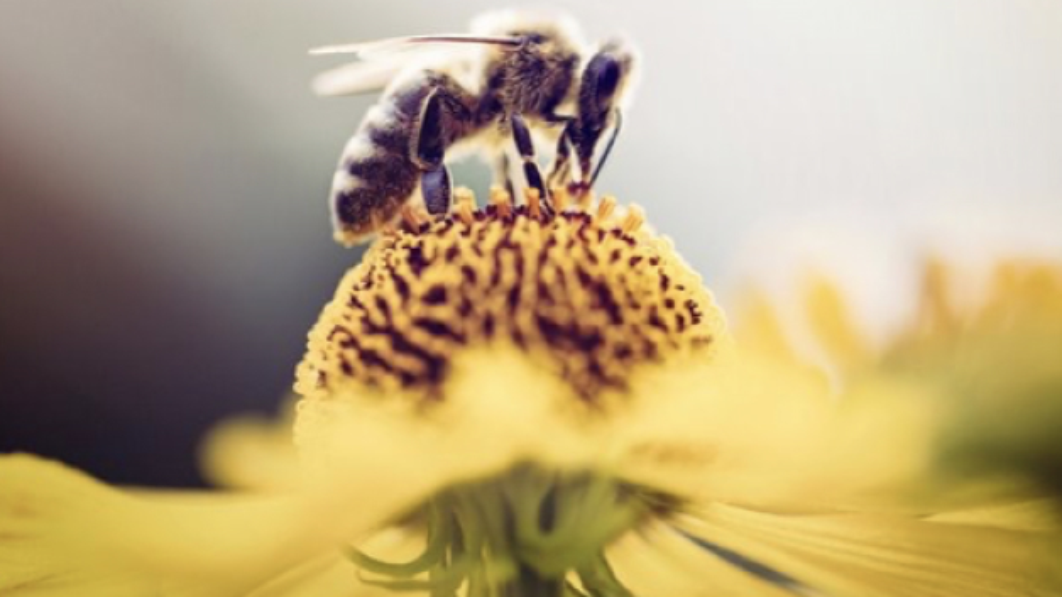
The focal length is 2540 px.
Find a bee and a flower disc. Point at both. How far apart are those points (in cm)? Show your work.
Bee: at (472, 112), depth ≈ 10.2 cm
Flower disc: at (509, 303), depth ≈ 9.4 cm
Difference across the image ≈ 0.8 cm
Depth difference = 10.2 - 9.4 = 0.8 cm
Straight-line distance = sqrt(difference across the image^2 + depth difference^2) = sqrt(0.8^2 + 0.8^2) = 1.1 cm
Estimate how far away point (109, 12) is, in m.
0.11
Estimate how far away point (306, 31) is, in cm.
10.9
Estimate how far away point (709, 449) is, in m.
0.09
